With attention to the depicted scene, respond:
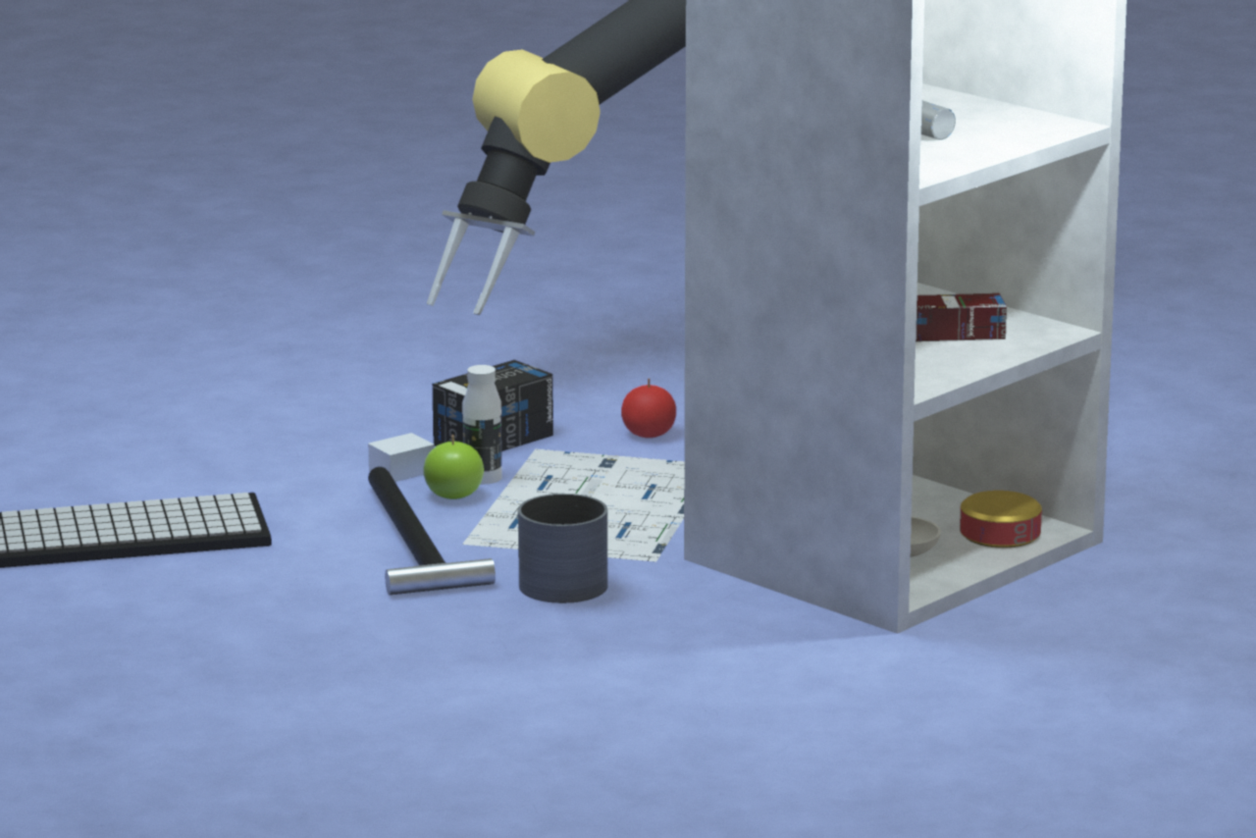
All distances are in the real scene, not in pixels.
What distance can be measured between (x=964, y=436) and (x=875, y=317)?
42.7 centimetres

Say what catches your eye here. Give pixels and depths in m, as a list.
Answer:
- block (399, 455): 4.297 m
- box (516, 398): 4.386 m

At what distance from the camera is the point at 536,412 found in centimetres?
441.2

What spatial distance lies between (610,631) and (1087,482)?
1.822 feet

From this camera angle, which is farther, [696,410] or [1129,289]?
[1129,289]

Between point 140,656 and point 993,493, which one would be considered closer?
point 140,656

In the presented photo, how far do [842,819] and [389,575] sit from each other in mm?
679

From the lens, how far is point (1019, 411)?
13.600ft

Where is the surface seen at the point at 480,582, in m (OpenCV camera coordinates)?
(-0.151, 0.167, 4.010)

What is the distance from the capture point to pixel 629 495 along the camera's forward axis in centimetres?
426.4

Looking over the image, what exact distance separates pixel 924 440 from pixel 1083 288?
0.30 metres

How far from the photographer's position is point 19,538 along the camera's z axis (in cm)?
410.1

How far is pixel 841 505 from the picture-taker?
3911 millimetres

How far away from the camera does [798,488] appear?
394.6cm

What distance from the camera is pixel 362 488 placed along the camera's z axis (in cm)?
428.5

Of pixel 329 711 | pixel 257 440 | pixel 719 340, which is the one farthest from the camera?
pixel 257 440

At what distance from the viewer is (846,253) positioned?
3.82 m

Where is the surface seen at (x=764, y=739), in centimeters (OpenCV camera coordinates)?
(12.8, 30.0, 366.5)
